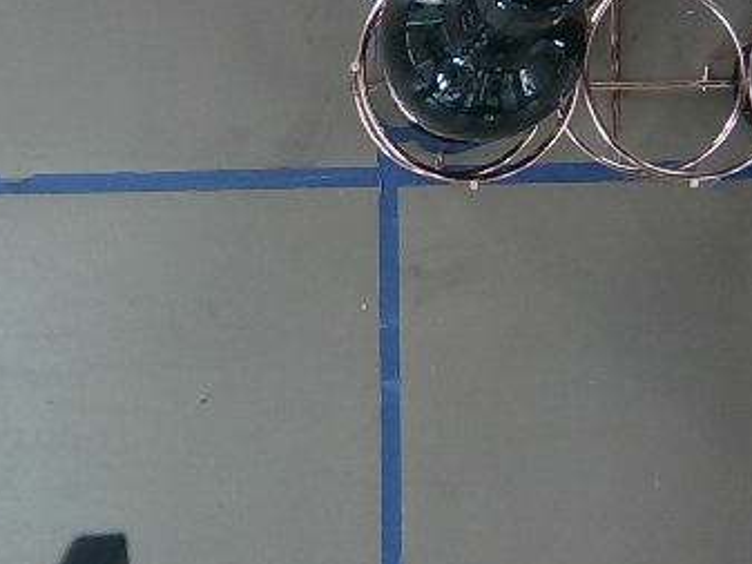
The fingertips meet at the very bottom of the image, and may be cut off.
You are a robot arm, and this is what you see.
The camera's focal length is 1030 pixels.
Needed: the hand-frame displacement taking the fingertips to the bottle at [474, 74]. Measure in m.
0.024 right, then 0.073 up, then 0.184 forward

